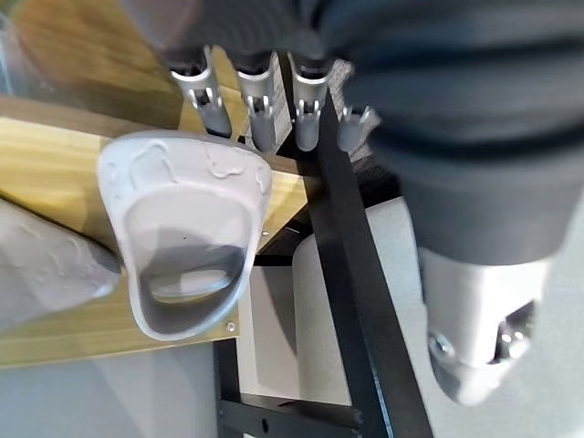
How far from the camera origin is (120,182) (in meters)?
0.14

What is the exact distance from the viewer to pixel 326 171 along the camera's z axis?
212 mm

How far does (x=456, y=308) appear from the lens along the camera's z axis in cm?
8.8

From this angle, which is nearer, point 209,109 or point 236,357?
point 209,109

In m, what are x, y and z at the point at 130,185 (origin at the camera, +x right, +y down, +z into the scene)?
(-0.081, -0.024, 0.138)

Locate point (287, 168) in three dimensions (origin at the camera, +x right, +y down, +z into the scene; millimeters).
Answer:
(-8, -53, 227)

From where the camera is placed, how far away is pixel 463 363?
3.96 inches

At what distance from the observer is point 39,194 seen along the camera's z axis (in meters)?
0.17

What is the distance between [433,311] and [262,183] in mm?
109

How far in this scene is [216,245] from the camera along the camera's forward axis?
0.630 ft

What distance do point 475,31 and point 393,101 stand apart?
1.7 centimetres

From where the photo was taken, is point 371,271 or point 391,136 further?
point 371,271

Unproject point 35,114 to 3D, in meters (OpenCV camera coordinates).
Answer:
(-0.121, -0.055, 0.130)

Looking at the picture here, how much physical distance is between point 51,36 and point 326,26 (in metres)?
0.30

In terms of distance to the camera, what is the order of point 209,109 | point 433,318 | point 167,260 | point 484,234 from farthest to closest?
1. point 167,260
2. point 209,109
3. point 433,318
4. point 484,234

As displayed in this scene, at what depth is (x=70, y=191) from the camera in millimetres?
171

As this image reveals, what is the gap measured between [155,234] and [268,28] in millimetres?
139

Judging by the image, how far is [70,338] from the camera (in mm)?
314

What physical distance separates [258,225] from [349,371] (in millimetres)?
107

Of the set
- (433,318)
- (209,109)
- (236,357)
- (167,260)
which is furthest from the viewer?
(236,357)

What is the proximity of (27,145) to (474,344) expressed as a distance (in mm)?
209

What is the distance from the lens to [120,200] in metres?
0.14

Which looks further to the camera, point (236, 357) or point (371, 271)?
point (236, 357)
